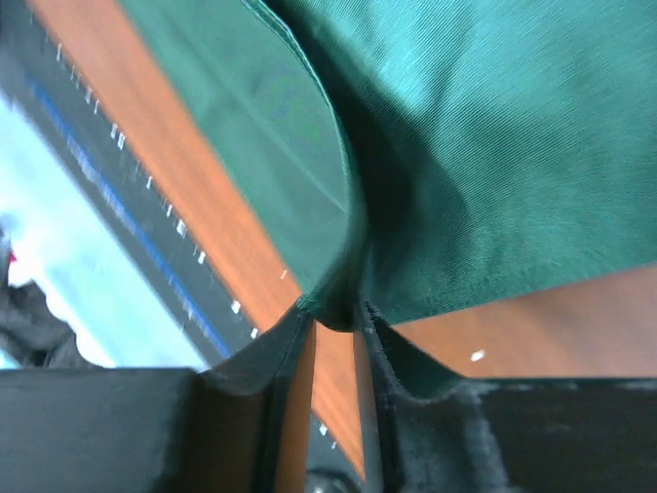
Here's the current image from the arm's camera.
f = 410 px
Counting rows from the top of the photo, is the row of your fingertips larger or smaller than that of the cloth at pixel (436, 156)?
larger

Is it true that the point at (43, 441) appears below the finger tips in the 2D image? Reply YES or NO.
YES

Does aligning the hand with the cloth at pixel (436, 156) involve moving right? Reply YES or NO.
YES

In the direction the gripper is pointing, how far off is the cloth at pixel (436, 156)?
about 2.8 cm

